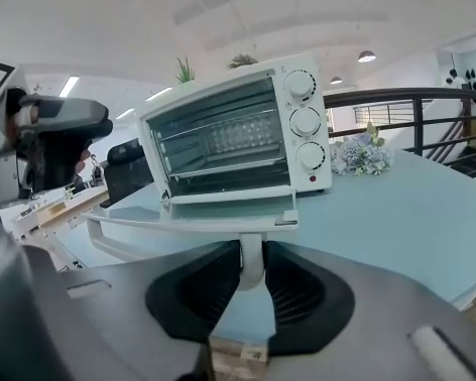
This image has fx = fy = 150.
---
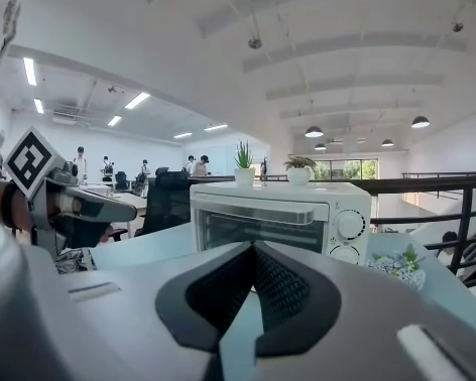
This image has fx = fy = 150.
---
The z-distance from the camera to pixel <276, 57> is 2.47 m.
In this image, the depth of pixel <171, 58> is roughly 1.73 m.
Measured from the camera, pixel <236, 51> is 2.38 m away.
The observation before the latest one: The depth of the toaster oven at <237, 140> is 0.53 m.
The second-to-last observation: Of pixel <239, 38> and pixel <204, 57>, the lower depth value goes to pixel <239, 38>.
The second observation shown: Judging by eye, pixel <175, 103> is 2.15 m from the camera.
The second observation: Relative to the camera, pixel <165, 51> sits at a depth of 1.61 m.
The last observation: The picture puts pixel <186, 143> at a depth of 6.21 m.
